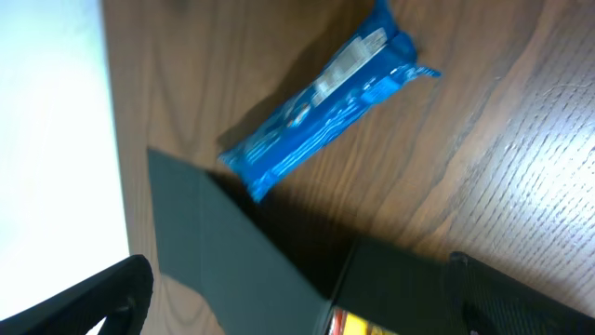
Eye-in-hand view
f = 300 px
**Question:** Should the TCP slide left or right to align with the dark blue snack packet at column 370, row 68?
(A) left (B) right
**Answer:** B

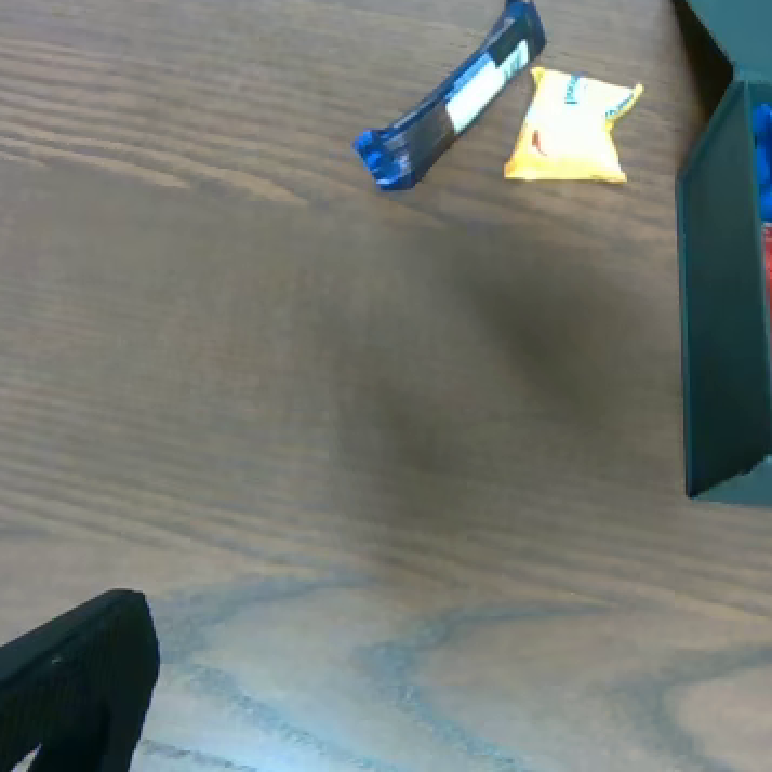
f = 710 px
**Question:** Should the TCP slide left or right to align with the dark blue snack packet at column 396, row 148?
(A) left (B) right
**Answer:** A

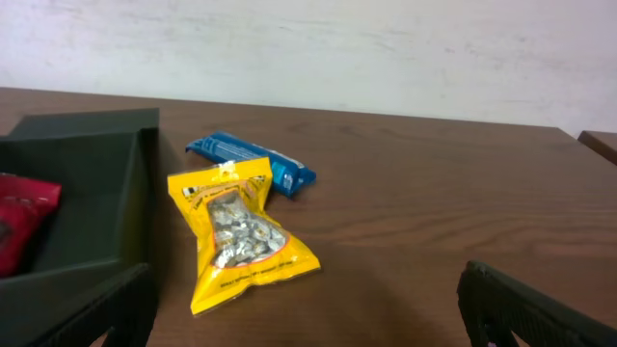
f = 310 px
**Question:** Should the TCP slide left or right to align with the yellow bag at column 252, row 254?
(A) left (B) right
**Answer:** A

